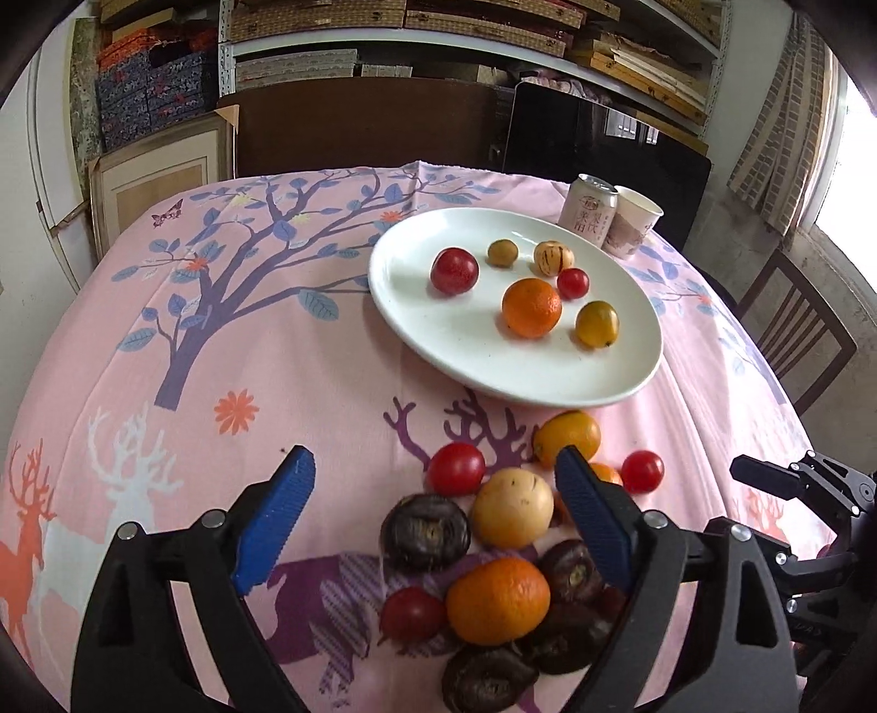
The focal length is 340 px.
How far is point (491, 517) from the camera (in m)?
0.147
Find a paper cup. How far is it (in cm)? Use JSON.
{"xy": [637, 214], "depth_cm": 32.9}
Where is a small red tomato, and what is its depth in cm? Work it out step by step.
Location: (458, 466)
Opposite edges: (427, 470), (485, 470)
Span in pixels = 485 − 427 = 58 px
Physical span ≈ 3.0 cm
Distance from the camera = focal length × physical span ÷ span in pixels = 340 × 3.0 ÷ 58 = 17.6 cm
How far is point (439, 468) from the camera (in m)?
0.162
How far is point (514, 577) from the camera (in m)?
0.114
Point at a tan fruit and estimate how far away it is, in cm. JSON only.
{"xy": [552, 256], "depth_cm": 29.0}
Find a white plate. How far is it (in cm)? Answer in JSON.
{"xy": [461, 333], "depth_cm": 24.9}
